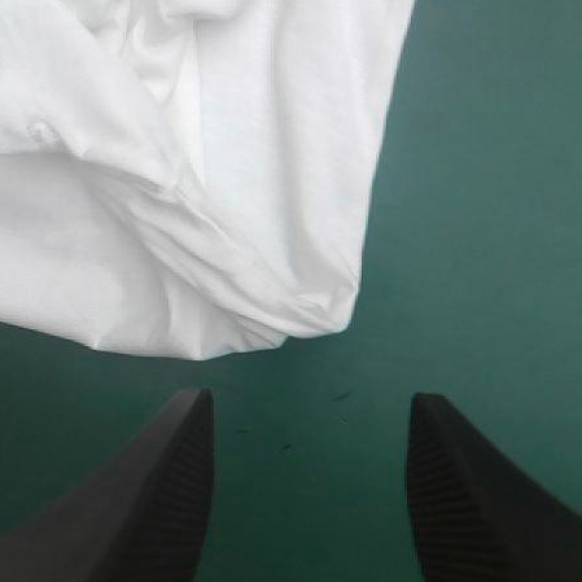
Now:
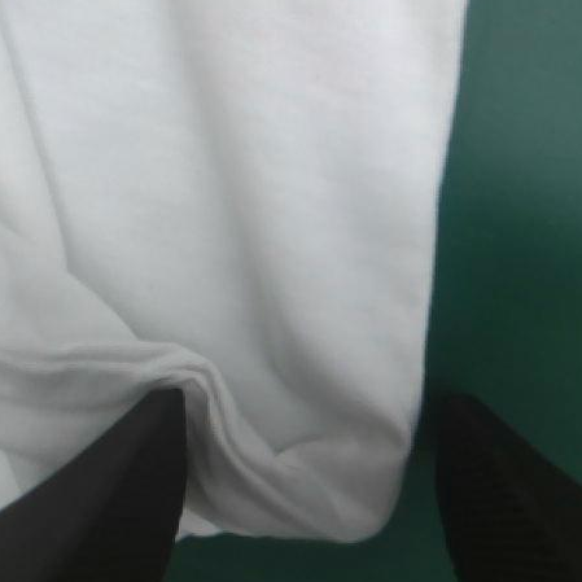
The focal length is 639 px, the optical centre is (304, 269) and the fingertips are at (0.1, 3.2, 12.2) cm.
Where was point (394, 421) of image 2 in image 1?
[349, 278]
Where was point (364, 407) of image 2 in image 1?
[334, 269]
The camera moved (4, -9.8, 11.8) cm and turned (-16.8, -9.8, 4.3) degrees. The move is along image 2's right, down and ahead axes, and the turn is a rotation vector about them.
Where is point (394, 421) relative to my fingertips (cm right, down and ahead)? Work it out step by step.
In image 1: (349, 278)
Lens distortion: small
Without the rotation = (349, 278) rotated by (16.8, 9.8, -4.3) degrees = (459, 75)
Shift in y = 75 - 421 = -346 px
Pixels from centre = 75 - 269 = -194 px
Depth = (focal length * move down - pixels from centre * move ahead) / shift = (639 * (-9.8) - (-194) * 11.8) / (-346) = (-6262.2 - (-2289.2)) / (-346) = -3973 / (-346) = 11.5 cm
Right of the camera = (x - centre x) * depth / focal length = (394 - 304) * 11.5 / 639 = 1.6 cm
Down from the camera = (y - centre y) * depth / focal length = (421 - 269) * 11.5 / 639 = 2.7 cm
From the fingertips = (right, down, depth) - fingertips = (1.6, 2.7, 11.5) - (0.1, 3.2, 12.2) = (1.5, -0.5, -0.7) cm
Would the fingertips close on that exact spot? yes
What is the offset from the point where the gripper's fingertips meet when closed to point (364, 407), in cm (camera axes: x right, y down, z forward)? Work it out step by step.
In image 1: (334, 269)
Lens distortion: small
Without the rotation = (334, 269) rotated by (16.8, 9.8, -4.3) degrees = (443, 67)
Shift in y = 67 - 407 = -340 px
Pixels from centre = 67 - 269 = -202 px
Depth = (focal length * move down - pixels from centre * move ahead) / shift = (639 * (-9.8) - (-202) * 11.8) / (-340) = (-6262.2 - (-2383.6)) / (-340) = -3878.6 / (-340) = 11.4 cm
Right of the camera = (x - centre x) * depth / focal length = (364 - 304) * 11.4 / 639 = 1.1 cm
Down from the camera = (y - centre y) * depth / focal length = (407 - 269) * 11.4 / 639 = 2.5 cm
From the fingertips = (right, down, depth) - fingertips = (1.1, 2.5, 11.4) - (0.1, 3.2, 12.2) = (1.0, -0.7, -0.8) cm
Would the fingertips close on that exact spot? maybe
